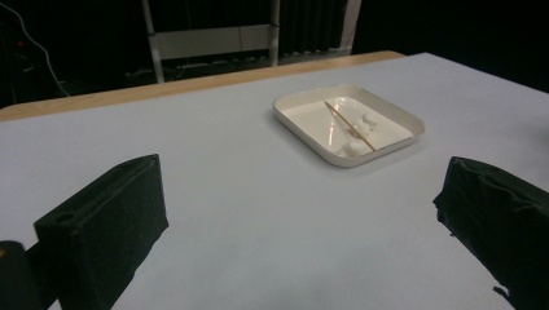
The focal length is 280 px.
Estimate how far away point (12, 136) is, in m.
0.31
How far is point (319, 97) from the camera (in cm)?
40.9
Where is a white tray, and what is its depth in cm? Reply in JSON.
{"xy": [302, 111], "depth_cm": 38.4}
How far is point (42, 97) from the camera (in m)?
1.34
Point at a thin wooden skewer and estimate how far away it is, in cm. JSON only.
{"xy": [330, 106], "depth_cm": 39.4}
